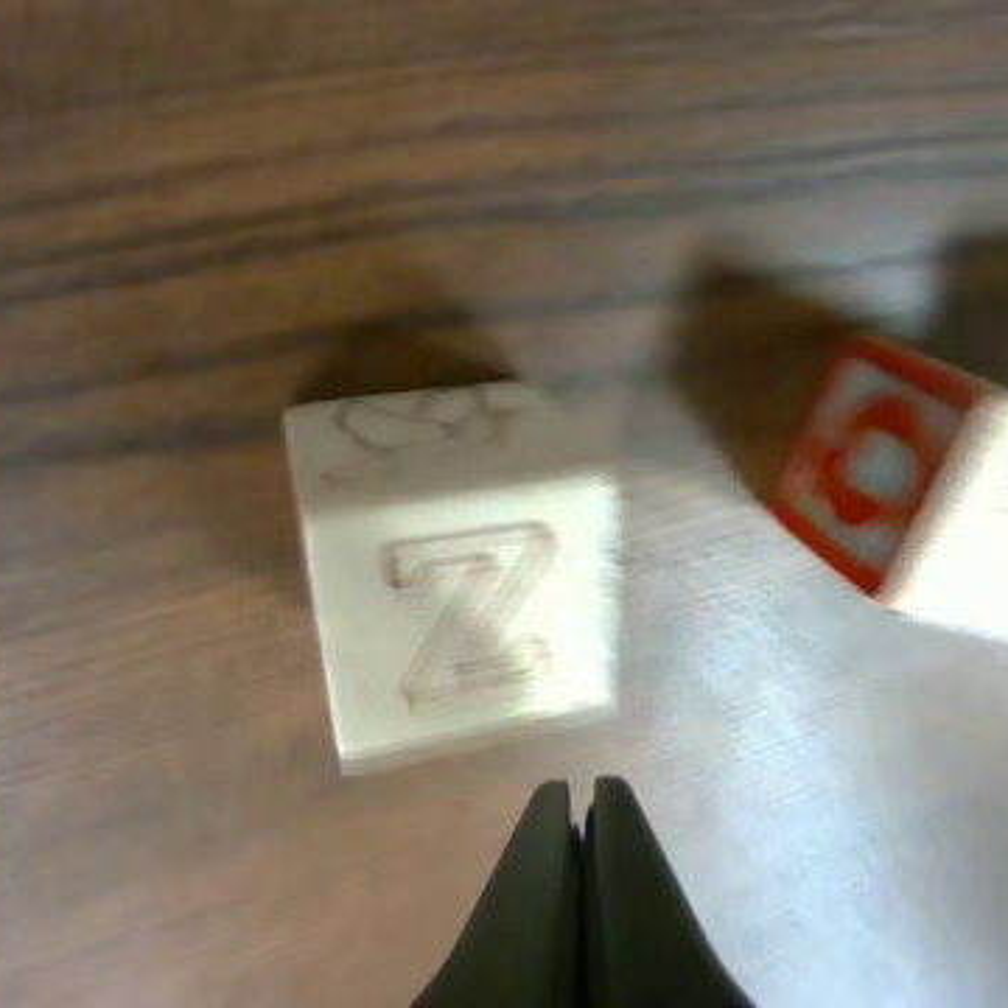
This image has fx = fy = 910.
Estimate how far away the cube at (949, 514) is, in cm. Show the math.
Real size ≈ 2.9 cm
Endpoints: (907, 613), (1004, 389)
Size in the image = √((1004 − 907)² + (613 − 389)²) = 244 px
Distance = focal length × real size ÷ size in the image = 910 × 2.9 ÷ 244 = 10.8 cm
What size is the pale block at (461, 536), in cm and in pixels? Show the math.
Real size ≈ 3.8 cm
Endpoints: (438, 391), (494, 731)
Size in the image = √((494 − 438)² + (731 − 391)²) = 345 px
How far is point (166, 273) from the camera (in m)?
0.096
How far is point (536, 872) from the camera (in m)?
0.073
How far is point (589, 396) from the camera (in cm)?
11.9
